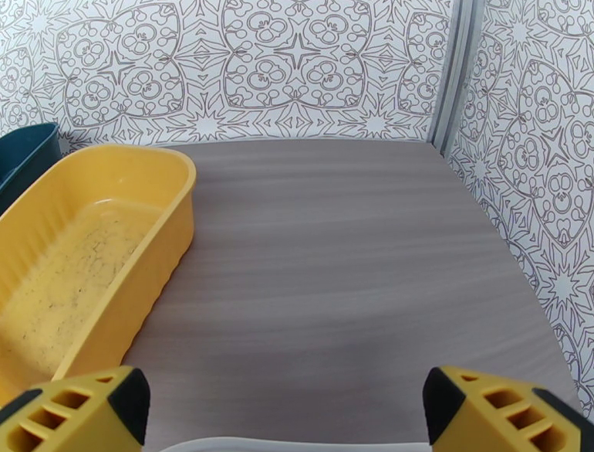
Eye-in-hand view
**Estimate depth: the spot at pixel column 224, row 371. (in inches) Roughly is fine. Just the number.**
7

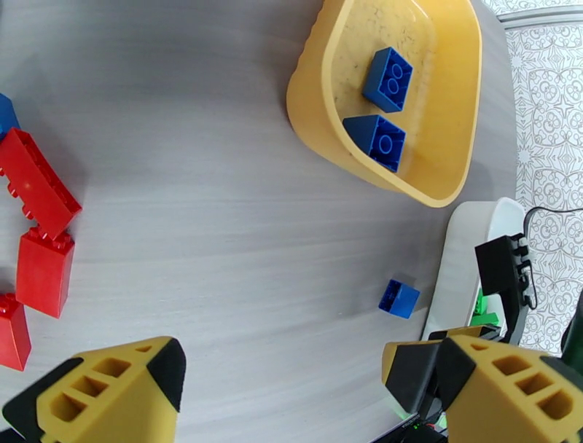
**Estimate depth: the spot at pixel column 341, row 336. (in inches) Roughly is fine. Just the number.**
11

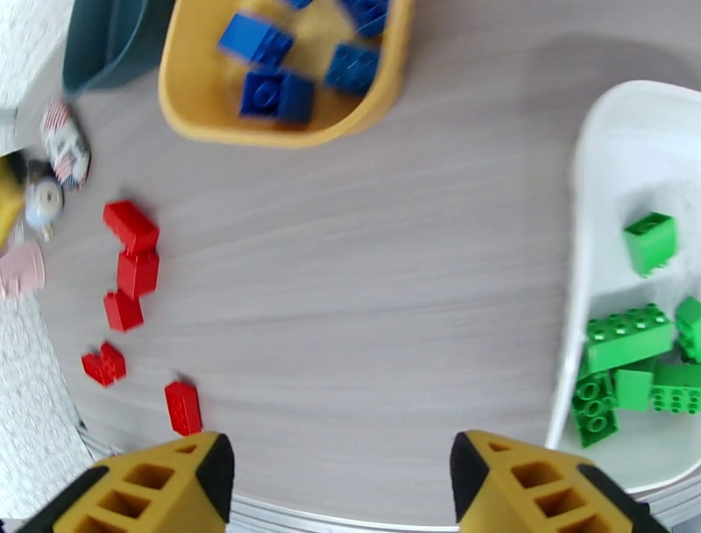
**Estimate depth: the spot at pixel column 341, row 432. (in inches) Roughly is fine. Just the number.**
12

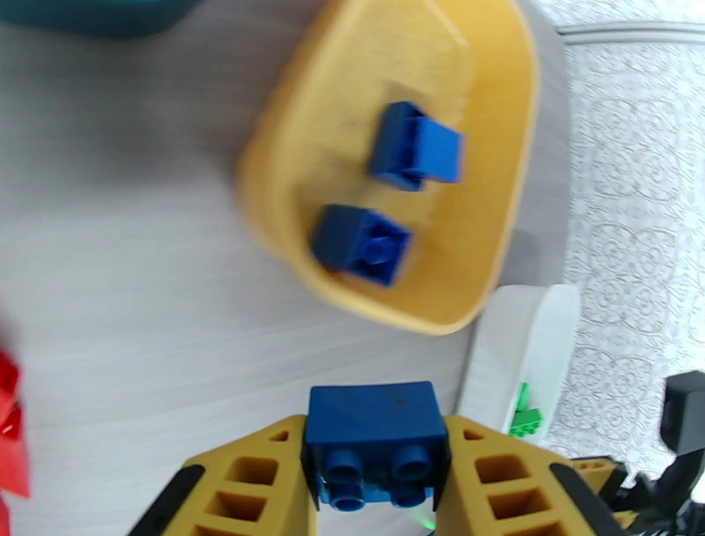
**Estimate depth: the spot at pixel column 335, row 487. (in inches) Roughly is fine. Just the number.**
3

